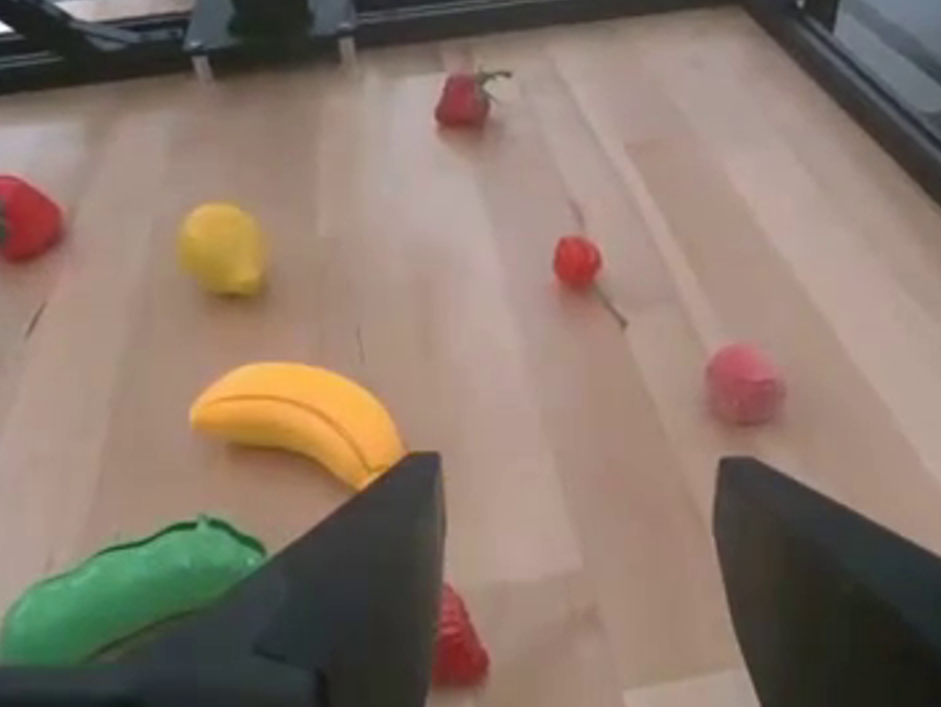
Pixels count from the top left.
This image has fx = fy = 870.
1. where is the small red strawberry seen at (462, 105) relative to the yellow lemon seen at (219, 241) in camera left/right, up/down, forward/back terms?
right: 11.4 cm / up: 10.7 cm / forward: 13.3 cm
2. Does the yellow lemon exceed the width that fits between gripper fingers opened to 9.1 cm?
no
